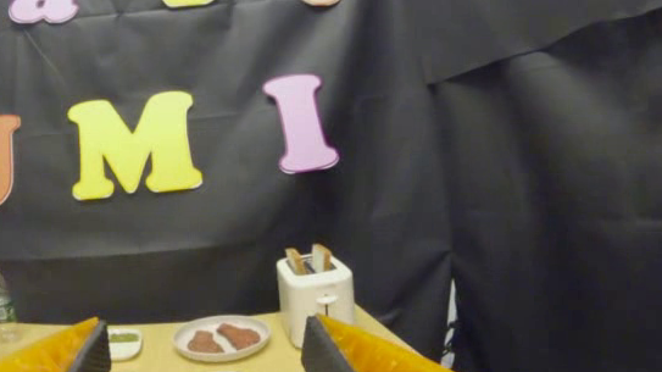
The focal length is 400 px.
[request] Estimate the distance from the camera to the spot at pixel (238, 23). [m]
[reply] About 1.055 m.
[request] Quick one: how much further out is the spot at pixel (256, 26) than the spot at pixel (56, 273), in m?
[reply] About 0.236 m.
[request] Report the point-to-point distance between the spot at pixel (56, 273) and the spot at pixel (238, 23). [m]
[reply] About 0.979 m.
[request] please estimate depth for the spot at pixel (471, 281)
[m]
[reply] About 1.113 m.
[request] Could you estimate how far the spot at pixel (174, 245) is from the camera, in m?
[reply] About 0.945 m.
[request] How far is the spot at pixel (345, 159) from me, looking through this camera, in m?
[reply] About 1.128 m.
